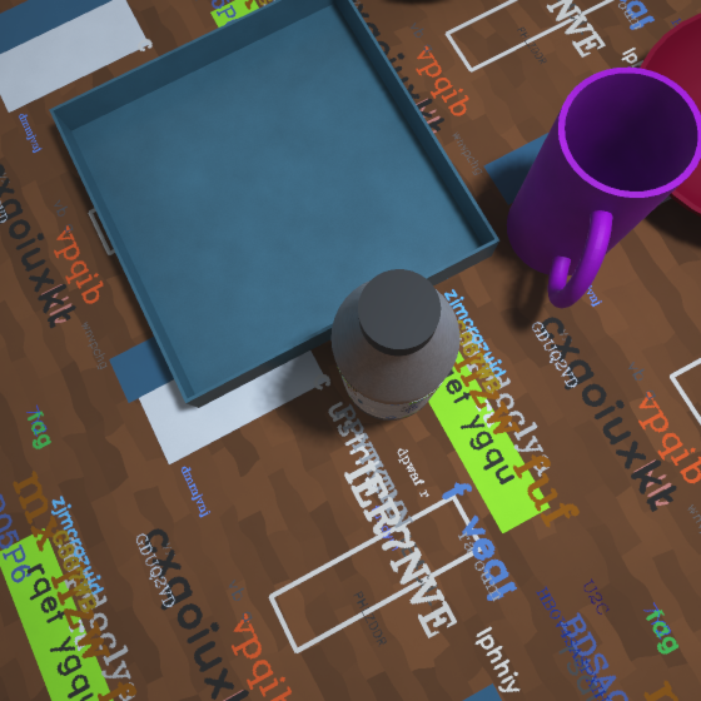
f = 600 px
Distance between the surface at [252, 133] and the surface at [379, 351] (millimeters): 239 millimetres
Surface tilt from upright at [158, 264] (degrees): 90°
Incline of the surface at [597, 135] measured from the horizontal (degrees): 90°
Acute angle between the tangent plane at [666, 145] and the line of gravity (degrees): 0°
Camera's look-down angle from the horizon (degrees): 79°
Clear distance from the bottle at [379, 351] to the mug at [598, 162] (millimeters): 64 millimetres
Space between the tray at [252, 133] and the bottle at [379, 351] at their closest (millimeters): 8 millimetres
